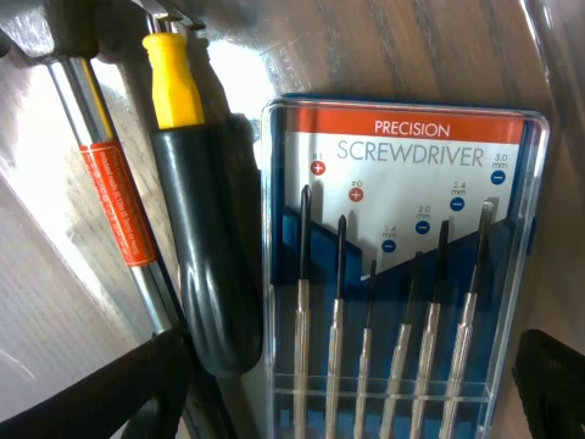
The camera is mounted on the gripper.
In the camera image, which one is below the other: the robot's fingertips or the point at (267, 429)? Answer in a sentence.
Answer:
The point at (267, 429) appears below the robot's fingertips in the camera image.
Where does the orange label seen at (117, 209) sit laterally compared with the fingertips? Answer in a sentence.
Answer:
Laterally, the orange label seen at (117, 209) lies away from the gripper tips by 0.064m left.
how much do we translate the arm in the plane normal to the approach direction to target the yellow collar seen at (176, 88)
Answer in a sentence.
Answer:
The lateral and vertical move bringing the gripper in line with the yellow collar seen at (176, 88) is 0.046m left and 0.059m up.
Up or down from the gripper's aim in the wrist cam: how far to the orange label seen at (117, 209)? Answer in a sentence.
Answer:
On the wrist cam picture, the orange label seen at (117, 209) is away from where the fingers aim, vertically, by 0.029m up.
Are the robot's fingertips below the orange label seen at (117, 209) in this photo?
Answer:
Yes.
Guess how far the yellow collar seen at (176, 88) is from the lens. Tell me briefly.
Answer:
The depth of the yellow collar seen at (176, 88) is 0.103m.
